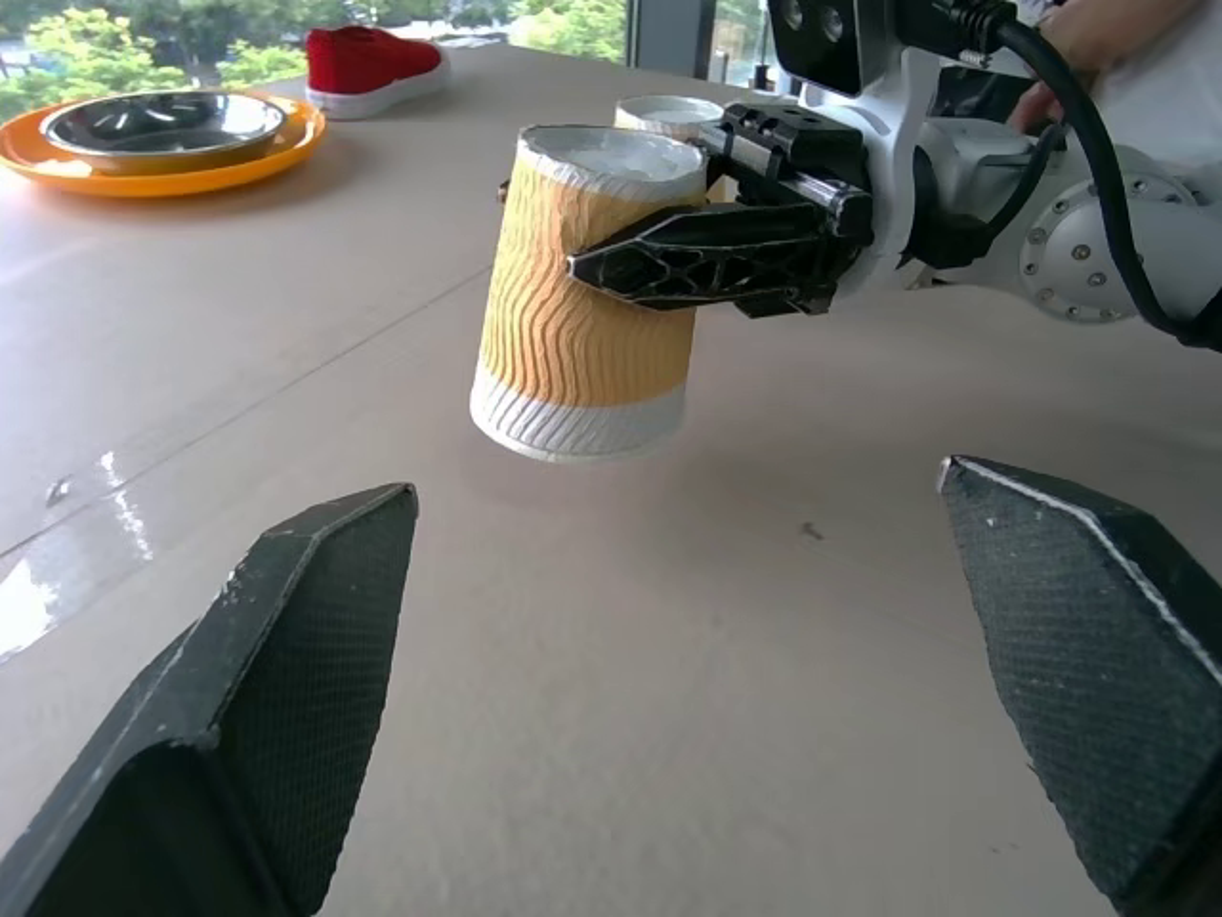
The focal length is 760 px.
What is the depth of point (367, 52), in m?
0.58
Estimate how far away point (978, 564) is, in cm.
9.0
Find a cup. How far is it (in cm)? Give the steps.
Location: (583, 371)
Edges: (569, 461), (612, 128)
Apparent size = √((612 - 569)² + (461 - 128)²) = 336 px
Physical size ≈ 10.2 cm
Depth = focal length × physical size / apparent size = 760 × 10.2 / 336 = 23.1 cm
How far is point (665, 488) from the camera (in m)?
0.27
